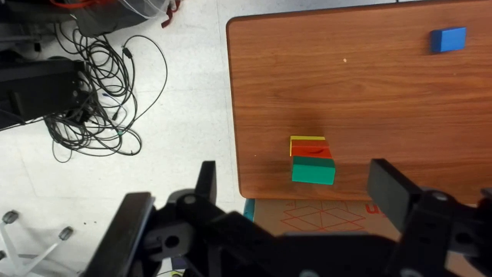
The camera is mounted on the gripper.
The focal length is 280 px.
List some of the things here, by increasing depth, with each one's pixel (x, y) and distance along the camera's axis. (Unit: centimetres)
- blue block: [449, 39]; 41.3 cm
- green block: [305, 169]; 43.6 cm
- red block: [313, 148]; 47.8 cm
- cardboard box: [277, 217]; 56.5 cm
- black cable: [101, 126]; 153.2 cm

